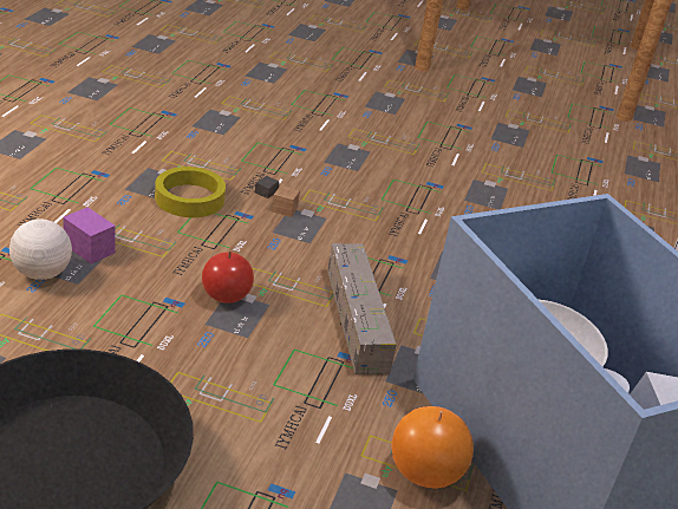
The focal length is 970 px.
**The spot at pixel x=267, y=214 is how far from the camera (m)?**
From the lens, the spot at pixel x=267, y=214 is about 1.36 meters away.

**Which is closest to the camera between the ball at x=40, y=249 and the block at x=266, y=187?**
Measured from the camera, the closer of the ball at x=40, y=249 and the block at x=266, y=187 is the ball.

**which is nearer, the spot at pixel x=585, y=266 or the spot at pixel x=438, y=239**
Between the spot at pixel x=585, y=266 and the spot at pixel x=438, y=239, the one more in the foreground is the spot at pixel x=585, y=266.

